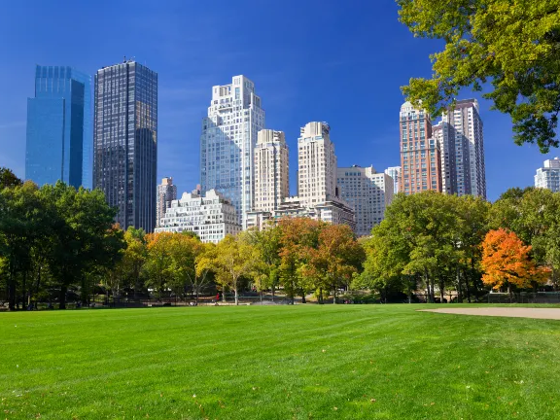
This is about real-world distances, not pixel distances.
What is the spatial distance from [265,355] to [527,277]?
4854 cm

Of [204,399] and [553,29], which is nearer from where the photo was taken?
[204,399]

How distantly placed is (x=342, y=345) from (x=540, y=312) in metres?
21.0

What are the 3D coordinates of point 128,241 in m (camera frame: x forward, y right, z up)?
(79.73, -25.85, -5.41)

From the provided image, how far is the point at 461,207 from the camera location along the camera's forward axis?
2342 inches

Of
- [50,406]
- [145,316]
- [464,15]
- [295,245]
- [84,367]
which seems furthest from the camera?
[295,245]

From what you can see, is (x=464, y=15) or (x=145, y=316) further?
(x=145, y=316)

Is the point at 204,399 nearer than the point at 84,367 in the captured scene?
Yes

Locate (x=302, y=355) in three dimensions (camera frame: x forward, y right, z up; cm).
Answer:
(1248, 61, -389)

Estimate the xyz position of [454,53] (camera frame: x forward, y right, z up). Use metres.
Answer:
(14.61, 5.46, 4.88)

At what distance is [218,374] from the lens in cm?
1010

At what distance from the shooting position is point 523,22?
11.9 metres

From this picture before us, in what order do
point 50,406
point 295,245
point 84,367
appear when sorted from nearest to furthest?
point 50,406, point 84,367, point 295,245

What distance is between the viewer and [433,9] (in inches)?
564

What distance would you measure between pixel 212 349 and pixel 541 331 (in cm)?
1275

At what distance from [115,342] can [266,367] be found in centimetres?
649

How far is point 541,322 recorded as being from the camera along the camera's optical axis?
70.5 feet

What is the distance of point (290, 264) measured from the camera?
73.8m

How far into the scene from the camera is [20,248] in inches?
2089

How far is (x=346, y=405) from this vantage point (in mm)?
7941

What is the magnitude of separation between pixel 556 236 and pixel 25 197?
5907cm

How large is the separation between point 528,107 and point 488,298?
151 ft

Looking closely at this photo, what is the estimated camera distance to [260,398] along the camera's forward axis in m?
8.37
